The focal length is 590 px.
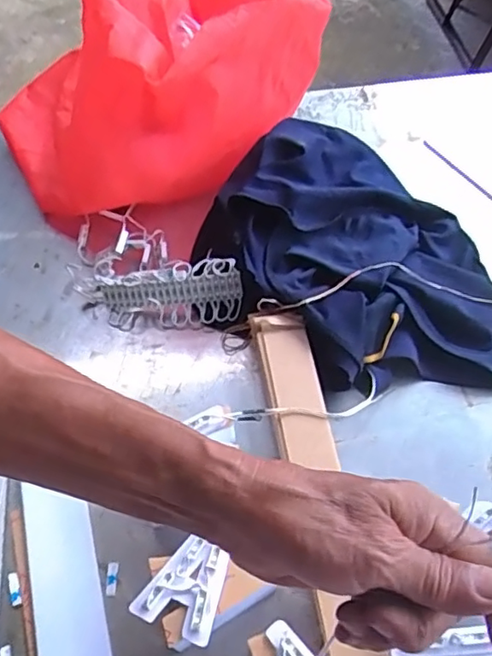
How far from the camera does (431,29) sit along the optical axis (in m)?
2.545

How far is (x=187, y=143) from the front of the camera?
62.0 centimetres

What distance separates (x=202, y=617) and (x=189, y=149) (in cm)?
45.2

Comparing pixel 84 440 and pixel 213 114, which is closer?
pixel 84 440

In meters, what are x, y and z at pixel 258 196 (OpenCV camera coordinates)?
(0.013, -0.128, 0.582)

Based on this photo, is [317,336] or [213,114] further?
[213,114]

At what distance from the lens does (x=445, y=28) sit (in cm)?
254.1

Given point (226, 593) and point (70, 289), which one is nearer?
point (226, 593)

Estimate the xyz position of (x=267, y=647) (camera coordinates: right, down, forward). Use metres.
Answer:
(0.014, 0.210, 0.375)

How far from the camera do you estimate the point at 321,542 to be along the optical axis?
24.1 centimetres

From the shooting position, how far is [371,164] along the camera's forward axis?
0.636m

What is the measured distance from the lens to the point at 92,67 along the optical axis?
20.86 inches

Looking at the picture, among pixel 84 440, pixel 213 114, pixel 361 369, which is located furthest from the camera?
pixel 213 114

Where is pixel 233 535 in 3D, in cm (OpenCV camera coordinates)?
(-0.6, 9.5, 26.5)

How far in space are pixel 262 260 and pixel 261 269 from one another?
11 mm

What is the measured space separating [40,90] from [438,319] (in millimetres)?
527

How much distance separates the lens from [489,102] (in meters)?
0.820

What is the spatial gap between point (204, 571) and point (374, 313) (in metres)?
0.263

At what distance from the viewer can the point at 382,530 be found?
24.4 cm

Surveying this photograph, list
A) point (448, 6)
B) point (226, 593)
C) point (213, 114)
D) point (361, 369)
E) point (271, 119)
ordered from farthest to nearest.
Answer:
point (448, 6), point (271, 119), point (213, 114), point (361, 369), point (226, 593)

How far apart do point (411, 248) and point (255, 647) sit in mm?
406

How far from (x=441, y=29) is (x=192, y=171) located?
235.2 centimetres

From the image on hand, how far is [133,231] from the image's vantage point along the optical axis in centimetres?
63.4
